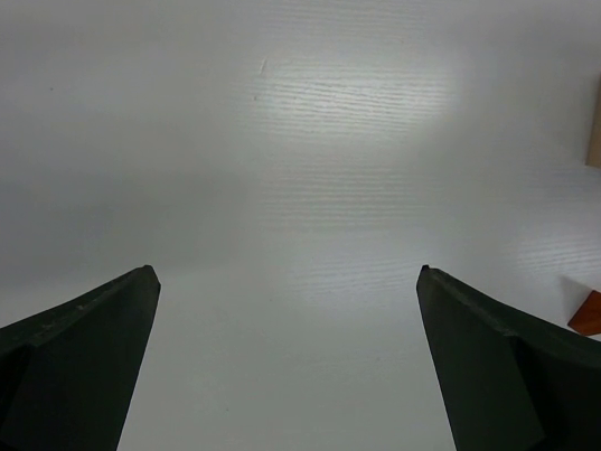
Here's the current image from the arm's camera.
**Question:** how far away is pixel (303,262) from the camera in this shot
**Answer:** Approximately 321 millimetres.

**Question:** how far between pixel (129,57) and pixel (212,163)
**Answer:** Approximately 78 millimetres.

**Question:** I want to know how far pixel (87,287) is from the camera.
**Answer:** Approximately 288 millimetres.

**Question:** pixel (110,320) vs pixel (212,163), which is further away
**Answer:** Pixel (212,163).

